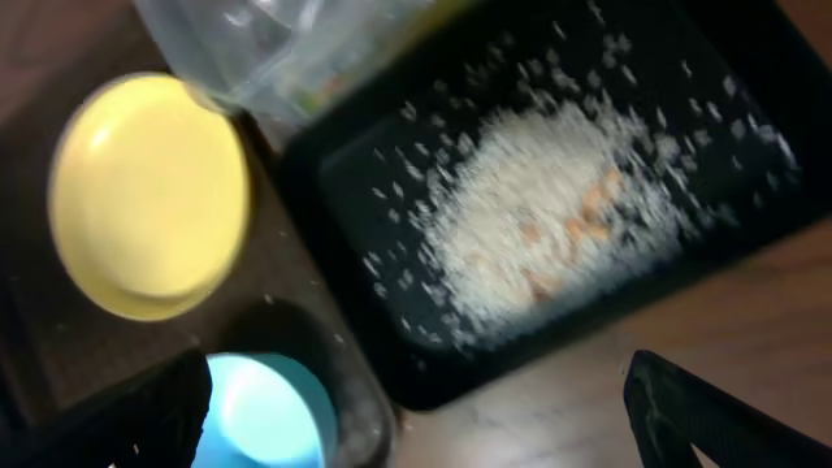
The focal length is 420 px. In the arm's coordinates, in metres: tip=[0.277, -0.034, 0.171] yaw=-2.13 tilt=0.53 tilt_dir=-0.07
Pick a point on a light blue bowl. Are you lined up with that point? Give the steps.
Light blue bowl: at (269, 429)
Spot straight below the gripper: (489, 296)
Error right in the image ≈ -0.158 m
Error up in the image ≈ -0.101 m
Image right, in the arm's axes = (cos(yaw), sin(yaw)) = (cos(-2.13), sin(-2.13)) = (-0.531, -0.848)
Image up, in the arm's axes = (-sin(yaw), cos(yaw)) = (0.848, -0.531)
Move = error right × image right + error up × image up = -0.158 × (-0.531, -0.848) + (-0.101) × (0.848, -0.531) = (-0.002, 0.188) m
New position = tip + move = (0.277, -0.034) + (-0.002, 0.188) = (0.275, 0.154) m
Length of the move = √((-0.002)² + 0.188²) = 0.188 m
Lined up (within 0.02 m)? 0.188 ≥ 0.02, so no
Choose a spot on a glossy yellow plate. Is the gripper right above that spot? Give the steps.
Glossy yellow plate: at (148, 187)
Spot straight below the gripper: (489, 296)
Error right in the image ≈ -0.269 m
Error up in the image ≈ 0.078 m
Image right, in the arm's axes = (cos(yaw), sin(yaw)) = (cos(-2.13), sin(-2.13)) = (-0.531, -0.848)
Image up, in the arm's axes = (-sin(yaw), cos(yaw)) = (0.848, -0.531)
Move = error right × image right + error up × image up = -0.269 × (-0.531, -0.848) + 0.078 × (0.848, -0.531) = (0.209, 0.187) m
New position = tip + move = (0.277, -0.034) + (0.209, 0.187) = (0.486, 0.153) m
Length of the move = √(0.209² + 0.187²) = 0.280 m
Lined up (within 0.02 m)? 0.280 ≥ 0.02, so no
